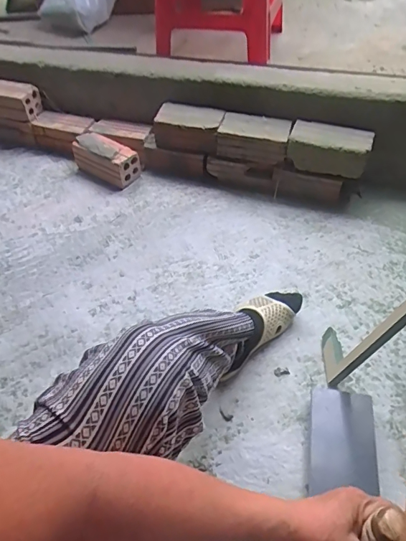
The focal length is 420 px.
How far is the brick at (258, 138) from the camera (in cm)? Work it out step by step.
Edge pixels: (216, 133), (287, 145)
Actual size ≈ 17.9 cm
Apparent size = √((287 − 216)² + (145 − 133)²) = 72 px
Distance = focal length × actual size / apparent size = 420 × 17.9 / 72 = 104.4 cm
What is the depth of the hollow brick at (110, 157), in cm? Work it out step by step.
Edge pixels: (73, 142), (139, 176)
Actual size ≈ 20.2 cm
Apparent size = √((139 − 73)² + (176 − 142)²) = 74 px
Distance = focal length × actual size / apparent size = 420 × 20.2 / 74 = 114.6 cm
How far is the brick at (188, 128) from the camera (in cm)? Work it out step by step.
Edge pixels: (153, 123), (216, 132)
Actual size ≈ 16.4 cm
Apparent size = √((216 − 153)² + (132 − 123)²) = 64 px
Distance = focal length × actual size / apparent size = 420 × 16.4 / 64 = 107.6 cm
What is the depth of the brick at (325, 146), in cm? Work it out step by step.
Edge pixels: (288, 143), (368, 156)
Actual size ≈ 19.5 cm
Apparent size = √((368 − 288)² + (156 − 143)²) = 81 px
Distance = focal length × actual size / apparent size = 420 × 19.5 / 81 = 101.1 cm
